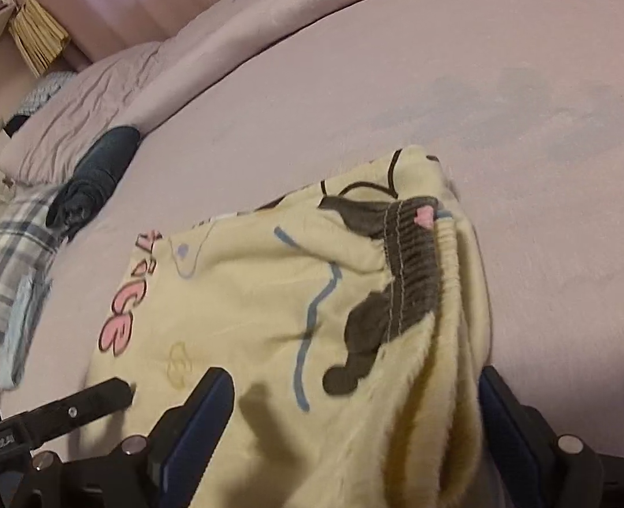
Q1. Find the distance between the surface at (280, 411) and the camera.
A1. 12.4 centimeters

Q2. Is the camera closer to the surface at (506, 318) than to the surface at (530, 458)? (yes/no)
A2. no

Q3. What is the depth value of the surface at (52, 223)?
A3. 61.8 centimeters

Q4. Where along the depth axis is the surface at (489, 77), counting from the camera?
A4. 18.0 centimeters

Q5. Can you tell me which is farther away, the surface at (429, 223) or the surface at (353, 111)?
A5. the surface at (353, 111)

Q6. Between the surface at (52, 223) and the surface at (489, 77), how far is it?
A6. 80.4 centimeters

